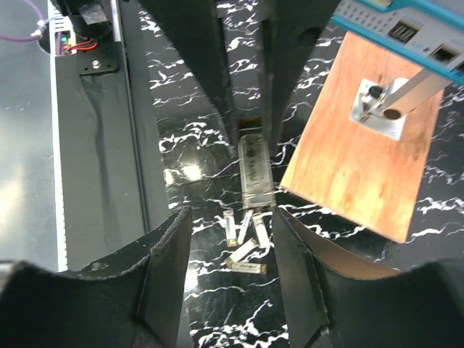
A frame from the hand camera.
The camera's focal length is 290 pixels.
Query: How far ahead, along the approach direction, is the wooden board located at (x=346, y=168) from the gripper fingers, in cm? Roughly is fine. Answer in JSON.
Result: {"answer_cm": 24}
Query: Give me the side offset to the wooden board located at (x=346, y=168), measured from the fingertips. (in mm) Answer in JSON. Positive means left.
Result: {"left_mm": -196}
